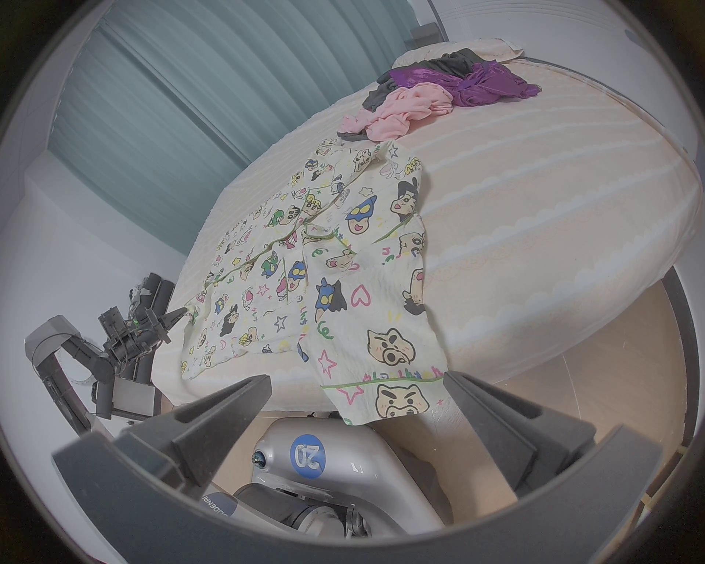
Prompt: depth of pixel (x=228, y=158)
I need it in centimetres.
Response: ~124.5 cm

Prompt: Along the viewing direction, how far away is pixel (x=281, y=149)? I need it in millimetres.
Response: ~821 mm

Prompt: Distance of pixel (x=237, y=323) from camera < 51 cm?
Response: Yes

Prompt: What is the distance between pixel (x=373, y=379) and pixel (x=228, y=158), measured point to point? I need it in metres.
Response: ~1.889 m

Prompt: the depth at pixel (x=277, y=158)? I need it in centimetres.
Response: ~76.0 cm

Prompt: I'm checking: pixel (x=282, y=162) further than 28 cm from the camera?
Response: Yes

